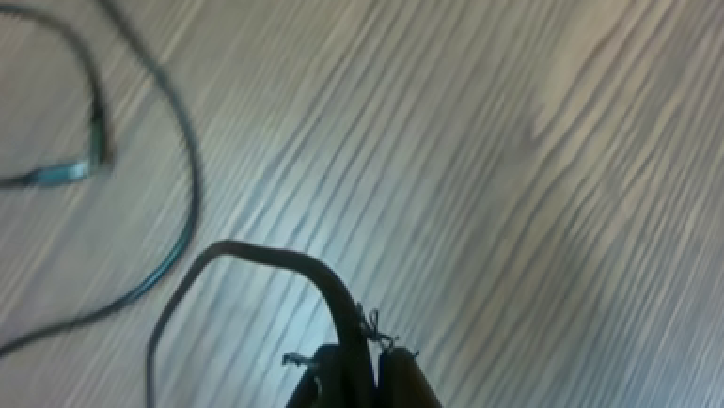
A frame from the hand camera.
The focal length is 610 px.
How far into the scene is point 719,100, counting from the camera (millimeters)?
332 millimeters

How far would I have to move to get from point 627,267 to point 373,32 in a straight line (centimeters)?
19.3 centimeters

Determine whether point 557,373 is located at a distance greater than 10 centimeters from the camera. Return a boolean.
true

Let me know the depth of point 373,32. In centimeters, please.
35.1 centimeters

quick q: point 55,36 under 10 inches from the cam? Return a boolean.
false

